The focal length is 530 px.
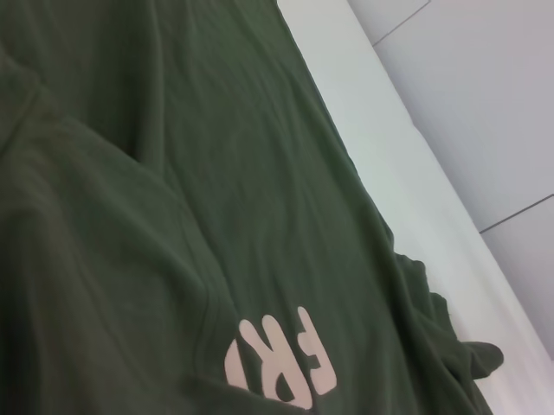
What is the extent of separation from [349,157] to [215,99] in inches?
7.30

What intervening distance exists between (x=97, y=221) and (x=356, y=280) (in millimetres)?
232

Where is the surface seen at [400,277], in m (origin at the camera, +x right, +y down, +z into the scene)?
(0.100, 0.051, 0.407)

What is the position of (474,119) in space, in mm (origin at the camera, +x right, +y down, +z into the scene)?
(339, -153, 885)

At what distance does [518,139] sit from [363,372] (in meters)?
0.67

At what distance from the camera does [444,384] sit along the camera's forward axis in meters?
0.36

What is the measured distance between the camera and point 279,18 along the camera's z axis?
57.0 cm

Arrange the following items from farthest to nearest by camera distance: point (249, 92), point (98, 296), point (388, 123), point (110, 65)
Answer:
point (388, 123), point (249, 92), point (110, 65), point (98, 296)

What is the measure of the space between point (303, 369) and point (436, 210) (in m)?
0.47

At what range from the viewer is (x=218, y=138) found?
330 mm

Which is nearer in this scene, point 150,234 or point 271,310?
point 150,234

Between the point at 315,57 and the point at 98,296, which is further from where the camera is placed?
the point at 315,57

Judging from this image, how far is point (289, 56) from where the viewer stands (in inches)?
20.84

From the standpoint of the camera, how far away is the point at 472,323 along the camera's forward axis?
1.793 ft

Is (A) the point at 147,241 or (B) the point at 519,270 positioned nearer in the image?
(A) the point at 147,241

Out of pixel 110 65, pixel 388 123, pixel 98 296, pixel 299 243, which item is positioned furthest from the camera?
pixel 388 123

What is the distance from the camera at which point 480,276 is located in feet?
2.24

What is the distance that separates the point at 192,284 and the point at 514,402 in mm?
442

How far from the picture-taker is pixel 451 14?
0.91m

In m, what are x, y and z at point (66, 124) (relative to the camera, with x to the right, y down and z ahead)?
(-0.076, -0.032, 0.196)

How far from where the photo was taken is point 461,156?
893mm

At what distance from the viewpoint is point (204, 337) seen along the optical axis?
215mm

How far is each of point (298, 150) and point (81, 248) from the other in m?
0.27
